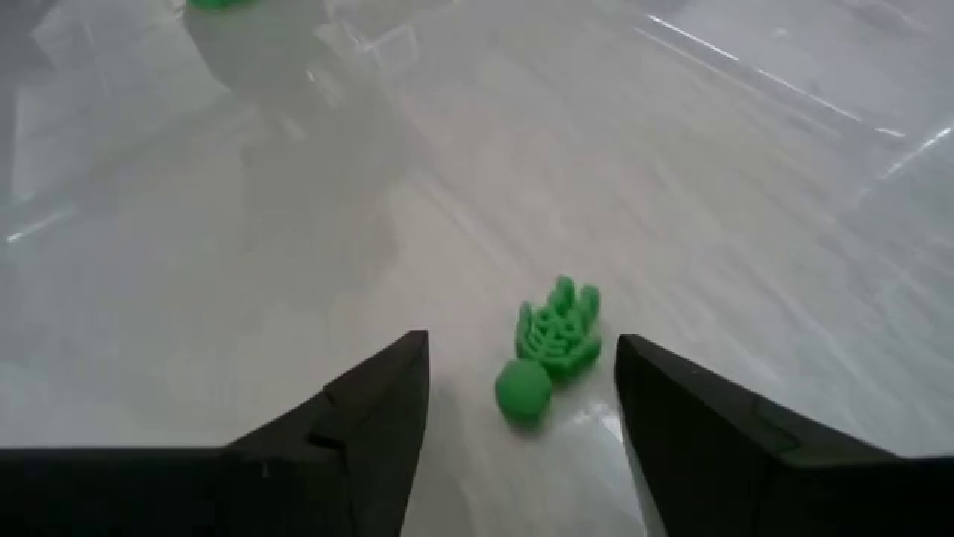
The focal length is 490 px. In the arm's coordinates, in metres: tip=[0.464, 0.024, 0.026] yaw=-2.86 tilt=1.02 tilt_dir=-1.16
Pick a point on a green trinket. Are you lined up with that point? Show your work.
Green trinket: at (550, 343)
Going straight down, the gripper lands at: (529, 368)
Offset right in the image: about 0.005 m
Offset up in the image: about 0.006 m
Image right, in the arm's axes = (cos(yaw), sin(yaw)) = (cos(-2.86), sin(-2.86)) = (-0.961, -0.278)
Image up, in the arm's axes = (-sin(yaw), cos(yaw)) = (0.278, -0.961)
Move = offset right * image right + offset up * image up = 0.005 * (-0.961, -0.278) + 0.006 * (0.278, -0.961) = (-0.003, -0.007) m
Target = tip + move = (0.464, 0.024) + (-0.003, -0.007) = (0.461, 0.017) m
Length of the move = sqrt((-0.003)^2 + (-0.007)^2) = 0.008 m
Lined up (within 0.02 m)? 0.008 < 0.02, so yes
